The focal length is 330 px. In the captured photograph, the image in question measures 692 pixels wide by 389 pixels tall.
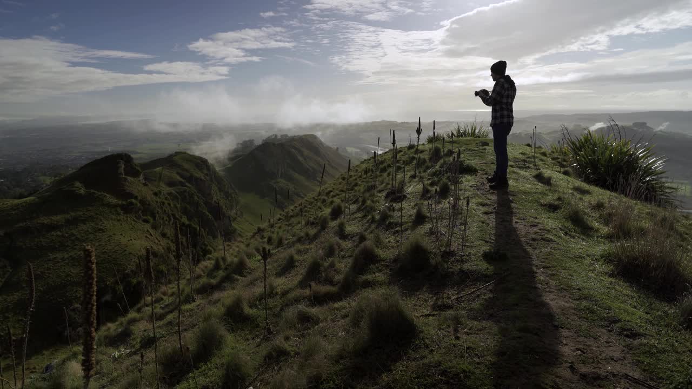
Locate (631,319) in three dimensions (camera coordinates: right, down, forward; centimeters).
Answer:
(328, 144, 374)

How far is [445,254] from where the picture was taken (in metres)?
5.95

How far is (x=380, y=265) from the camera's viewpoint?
643 cm

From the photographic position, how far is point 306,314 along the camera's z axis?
538 centimetres

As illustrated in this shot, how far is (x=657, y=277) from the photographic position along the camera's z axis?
4508 millimetres

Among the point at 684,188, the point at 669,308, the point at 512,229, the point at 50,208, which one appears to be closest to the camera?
the point at 669,308

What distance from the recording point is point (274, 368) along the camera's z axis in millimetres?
4289

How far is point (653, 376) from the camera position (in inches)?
118

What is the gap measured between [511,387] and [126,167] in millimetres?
26913

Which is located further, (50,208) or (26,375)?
(50,208)

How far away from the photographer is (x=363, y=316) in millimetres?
4559

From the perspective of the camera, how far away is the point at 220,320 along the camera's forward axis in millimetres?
6168

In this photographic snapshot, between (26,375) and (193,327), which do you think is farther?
(26,375)

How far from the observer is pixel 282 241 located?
1155cm

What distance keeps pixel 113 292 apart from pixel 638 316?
16.2 metres

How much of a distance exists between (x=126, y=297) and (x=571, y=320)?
633 inches

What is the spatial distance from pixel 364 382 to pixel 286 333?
1.90 m

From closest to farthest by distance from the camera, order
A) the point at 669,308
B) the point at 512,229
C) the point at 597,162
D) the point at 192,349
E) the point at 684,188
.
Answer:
the point at 669,308 → the point at 192,349 → the point at 512,229 → the point at 684,188 → the point at 597,162

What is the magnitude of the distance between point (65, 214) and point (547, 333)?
21449 mm

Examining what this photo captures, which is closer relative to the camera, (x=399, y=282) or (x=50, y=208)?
(x=399, y=282)

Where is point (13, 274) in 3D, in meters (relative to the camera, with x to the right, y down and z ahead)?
(-14.73, 3.53, 14.45)

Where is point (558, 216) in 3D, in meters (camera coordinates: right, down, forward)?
(4.74, 0.49, 7.28)

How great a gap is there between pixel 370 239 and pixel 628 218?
5.05 metres
